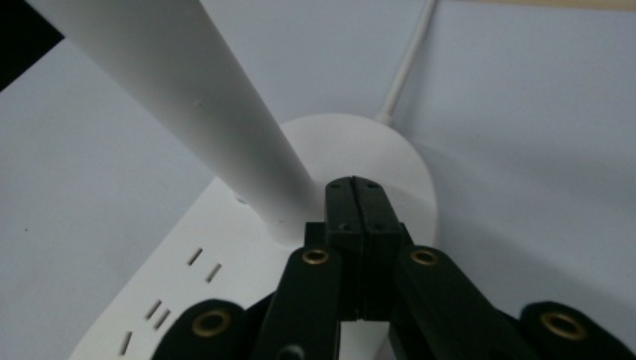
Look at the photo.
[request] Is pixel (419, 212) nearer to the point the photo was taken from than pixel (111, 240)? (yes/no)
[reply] yes
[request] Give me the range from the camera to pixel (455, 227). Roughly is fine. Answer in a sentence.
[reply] I'd say 13 cm.
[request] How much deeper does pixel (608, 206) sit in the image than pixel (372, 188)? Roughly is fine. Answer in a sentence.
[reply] I'd say 2 cm.
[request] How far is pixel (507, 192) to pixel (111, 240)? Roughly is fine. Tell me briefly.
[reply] Straight line: 21 cm.
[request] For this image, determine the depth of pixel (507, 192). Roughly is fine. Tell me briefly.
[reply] Estimated at 13 cm.
